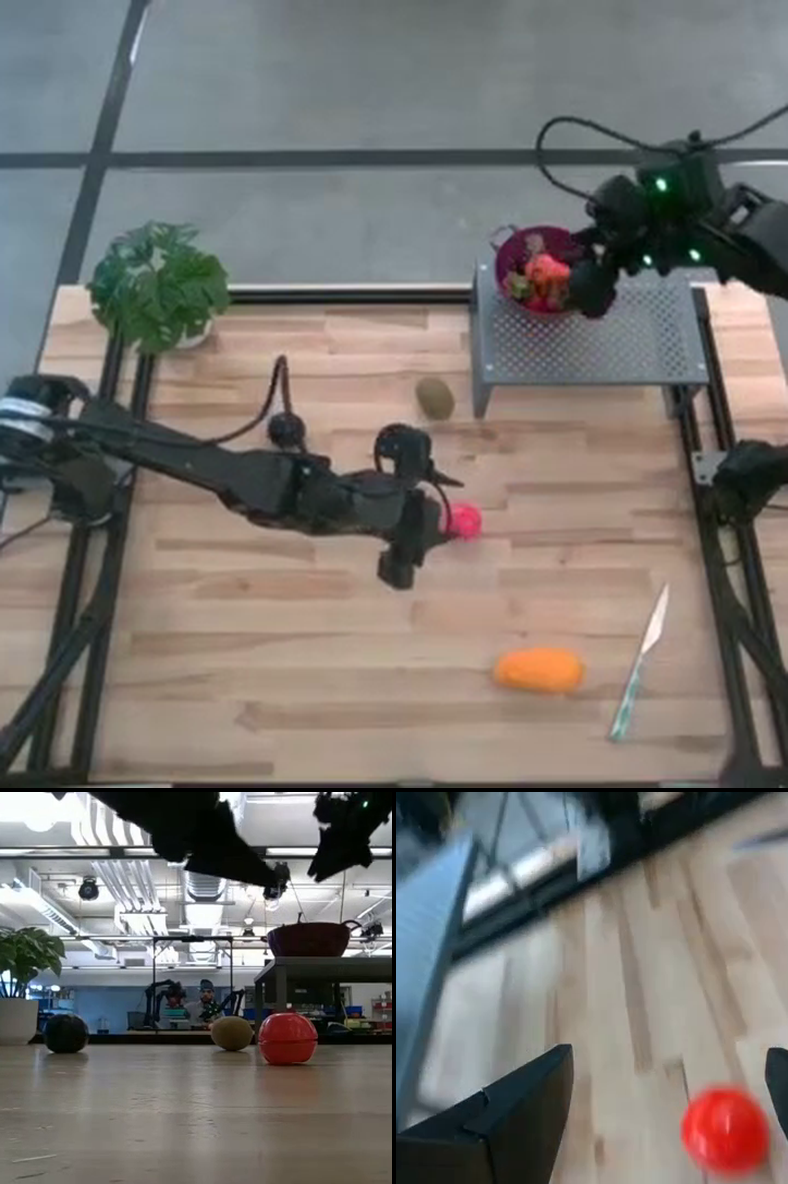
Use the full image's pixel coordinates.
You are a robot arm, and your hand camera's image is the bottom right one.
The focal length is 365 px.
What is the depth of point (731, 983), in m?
0.311
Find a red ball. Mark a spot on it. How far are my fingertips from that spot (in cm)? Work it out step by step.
Where the fingertips would meet: pixel (671, 1061), depth ≈ 11.0 cm
Red ball: pixel (724, 1130), depth ≈ 21.2 cm
Ahead = object depth − fingertip depth = 21.2 − 11.0 = 10.2 cm
Right of the fingertips ≈ 4.1 cm
Down from the fingertips ≈ 5.9 cm
Straight-line distance = √(ahead² + right² + down²) = √(10.2² + 4.1² + 5.9²) = 12.5 cm
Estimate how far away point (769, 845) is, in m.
0.372
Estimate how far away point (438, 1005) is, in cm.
27.6
